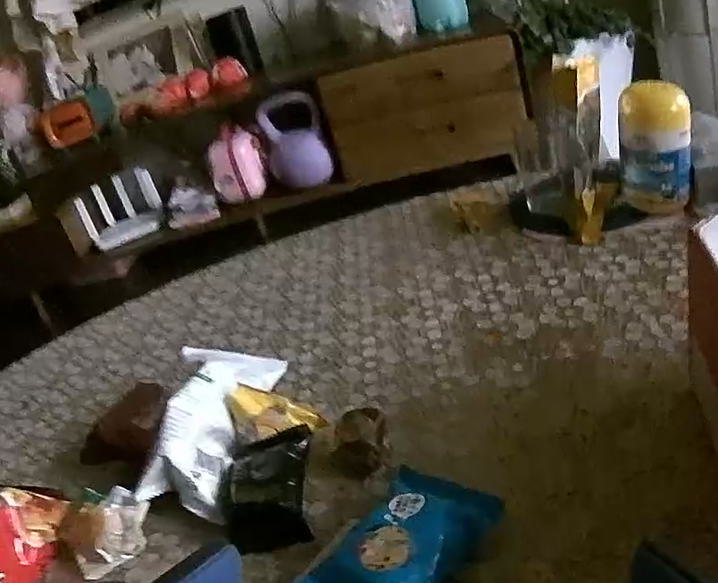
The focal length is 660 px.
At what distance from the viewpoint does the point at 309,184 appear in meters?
1.78

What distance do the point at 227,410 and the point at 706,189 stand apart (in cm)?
42.5

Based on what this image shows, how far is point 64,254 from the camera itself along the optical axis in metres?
1.90

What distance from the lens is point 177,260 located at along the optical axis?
6.801 feet

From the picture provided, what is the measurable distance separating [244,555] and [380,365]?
0.17m

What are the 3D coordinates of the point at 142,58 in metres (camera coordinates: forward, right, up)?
(1.919, -0.677, 0.733)

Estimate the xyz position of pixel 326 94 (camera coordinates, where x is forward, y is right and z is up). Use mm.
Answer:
(1642, -89, 499)

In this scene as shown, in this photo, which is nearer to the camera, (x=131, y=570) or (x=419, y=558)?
(x=419, y=558)

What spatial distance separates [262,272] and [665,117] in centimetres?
39.5

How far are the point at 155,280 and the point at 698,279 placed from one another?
1896mm

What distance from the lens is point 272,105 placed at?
1.73 meters

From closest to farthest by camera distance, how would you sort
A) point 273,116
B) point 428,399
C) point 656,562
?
1. point 656,562
2. point 428,399
3. point 273,116

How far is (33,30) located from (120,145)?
47.1cm

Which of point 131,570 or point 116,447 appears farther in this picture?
point 116,447

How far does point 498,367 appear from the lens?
0.42m

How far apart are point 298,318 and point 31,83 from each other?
5.937ft

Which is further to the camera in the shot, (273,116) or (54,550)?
(273,116)

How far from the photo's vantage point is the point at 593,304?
1.488 ft

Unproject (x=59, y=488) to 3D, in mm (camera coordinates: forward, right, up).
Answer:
(456, -231, -140)

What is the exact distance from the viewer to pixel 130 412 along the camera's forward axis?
17.05 inches

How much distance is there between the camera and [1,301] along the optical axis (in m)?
2.00

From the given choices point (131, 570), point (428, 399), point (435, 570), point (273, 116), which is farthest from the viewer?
point (273, 116)

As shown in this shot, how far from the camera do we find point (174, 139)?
187.5cm
